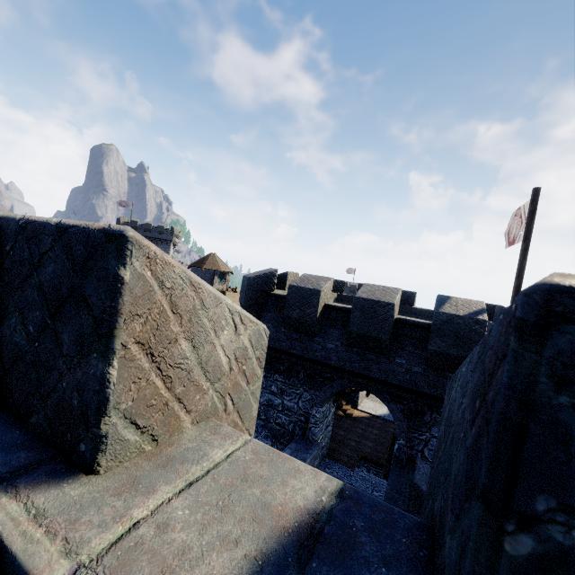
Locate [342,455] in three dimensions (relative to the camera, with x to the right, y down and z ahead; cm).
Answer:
(255, 776, 1325)

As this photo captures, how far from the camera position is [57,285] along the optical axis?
1.26m

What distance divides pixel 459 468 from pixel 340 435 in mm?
16062

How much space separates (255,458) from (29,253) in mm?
1472

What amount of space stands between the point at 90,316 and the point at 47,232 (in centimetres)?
51

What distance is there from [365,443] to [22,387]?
16.1 meters

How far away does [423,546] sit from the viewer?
105cm

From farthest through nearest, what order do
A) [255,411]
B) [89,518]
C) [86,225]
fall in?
1. [255,411]
2. [86,225]
3. [89,518]

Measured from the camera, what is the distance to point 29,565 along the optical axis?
80 cm

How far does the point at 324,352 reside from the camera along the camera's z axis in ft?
35.5

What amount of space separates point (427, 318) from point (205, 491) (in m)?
19.4

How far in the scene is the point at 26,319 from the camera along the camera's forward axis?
1.38 m

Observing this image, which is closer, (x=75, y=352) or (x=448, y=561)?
(x=448, y=561)

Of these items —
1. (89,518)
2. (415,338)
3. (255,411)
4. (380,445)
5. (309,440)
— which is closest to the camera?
(89,518)

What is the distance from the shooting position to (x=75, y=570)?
2.64 ft

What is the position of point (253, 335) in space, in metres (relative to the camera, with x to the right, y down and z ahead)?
(-0.23, 0.33, 1.97)

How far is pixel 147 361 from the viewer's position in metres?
1.24

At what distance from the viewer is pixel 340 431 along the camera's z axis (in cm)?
1537

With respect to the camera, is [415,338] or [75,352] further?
[415,338]

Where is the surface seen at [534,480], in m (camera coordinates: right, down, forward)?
(0.44, 0.34, 0.51)

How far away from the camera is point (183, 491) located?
1127 millimetres

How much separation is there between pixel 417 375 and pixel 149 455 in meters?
9.65
